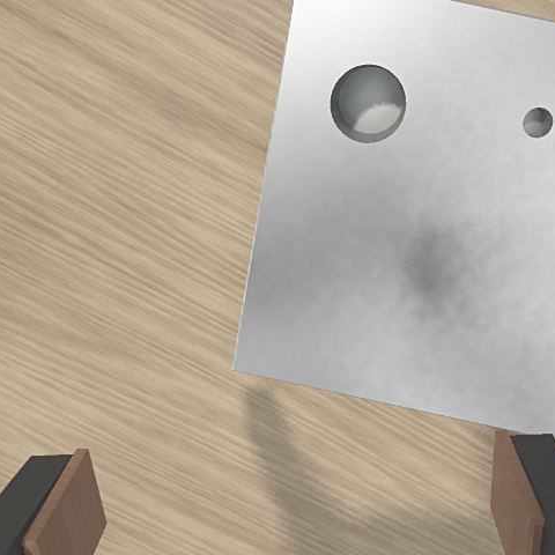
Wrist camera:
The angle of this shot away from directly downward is 20°.
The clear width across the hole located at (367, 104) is 1.7 cm.
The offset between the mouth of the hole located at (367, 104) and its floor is 2.6 cm.
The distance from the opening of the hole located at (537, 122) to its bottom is 1.0 cm.
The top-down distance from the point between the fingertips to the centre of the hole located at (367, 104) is 6.1 cm.
